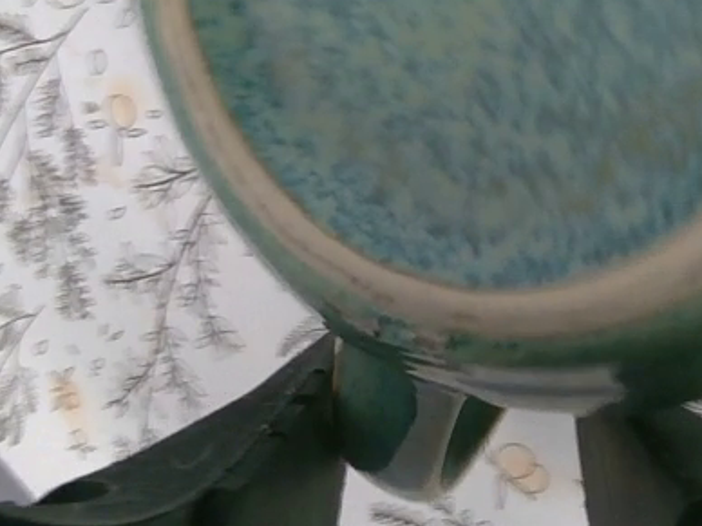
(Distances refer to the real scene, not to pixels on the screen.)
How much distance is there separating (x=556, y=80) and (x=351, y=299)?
36mm

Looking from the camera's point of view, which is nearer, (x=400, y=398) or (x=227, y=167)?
(x=227, y=167)

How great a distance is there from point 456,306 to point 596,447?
0.164 feet

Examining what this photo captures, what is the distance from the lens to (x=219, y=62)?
3.77 inches

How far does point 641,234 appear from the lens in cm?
7.5

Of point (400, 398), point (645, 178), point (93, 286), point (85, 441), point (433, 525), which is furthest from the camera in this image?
point (85, 441)

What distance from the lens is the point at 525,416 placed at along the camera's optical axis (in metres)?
0.17

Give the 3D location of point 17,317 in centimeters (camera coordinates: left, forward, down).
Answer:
(10.2, 26.0, 1.7)

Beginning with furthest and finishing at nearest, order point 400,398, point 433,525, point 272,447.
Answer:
point 433,525 → point 400,398 → point 272,447

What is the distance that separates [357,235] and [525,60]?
28 millimetres

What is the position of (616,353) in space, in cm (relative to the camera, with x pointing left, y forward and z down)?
(-2.9, 8.1, 1.0)

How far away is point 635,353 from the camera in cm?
8.0

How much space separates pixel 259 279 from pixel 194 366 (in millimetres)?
38

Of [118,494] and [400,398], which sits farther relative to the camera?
[400,398]

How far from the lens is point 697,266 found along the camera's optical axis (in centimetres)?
7.3

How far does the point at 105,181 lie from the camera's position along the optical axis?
0.22 metres

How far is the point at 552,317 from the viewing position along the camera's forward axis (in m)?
0.08

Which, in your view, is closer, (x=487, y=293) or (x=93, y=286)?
(x=487, y=293)

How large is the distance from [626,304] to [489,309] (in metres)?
0.01

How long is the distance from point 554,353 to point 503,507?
110mm

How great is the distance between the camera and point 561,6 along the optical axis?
7.5 cm

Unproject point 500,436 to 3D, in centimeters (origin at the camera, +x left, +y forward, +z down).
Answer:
(-3.5, 17.6, 4.0)

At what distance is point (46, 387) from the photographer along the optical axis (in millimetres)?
262
